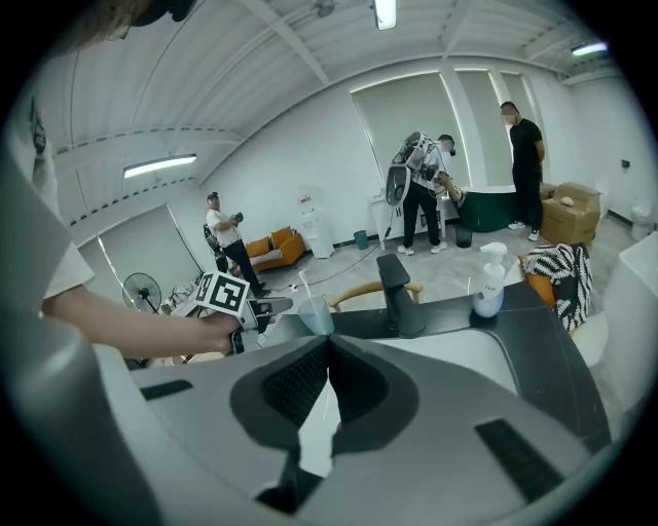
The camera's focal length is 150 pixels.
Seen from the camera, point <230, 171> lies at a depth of 269.7cm.
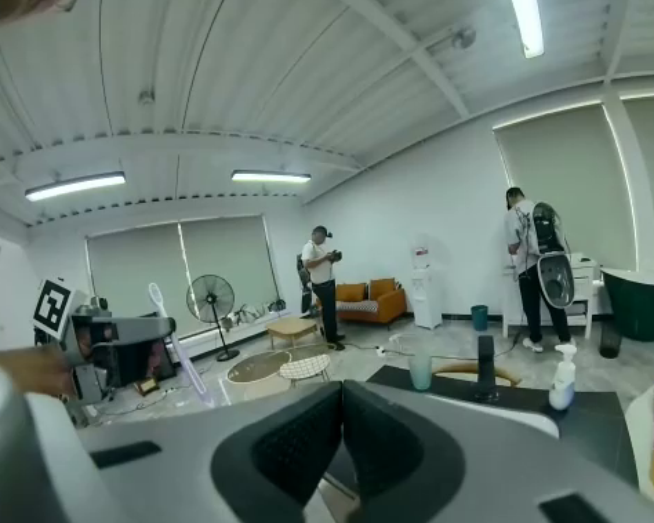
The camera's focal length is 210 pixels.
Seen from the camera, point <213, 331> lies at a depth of 329.6cm.
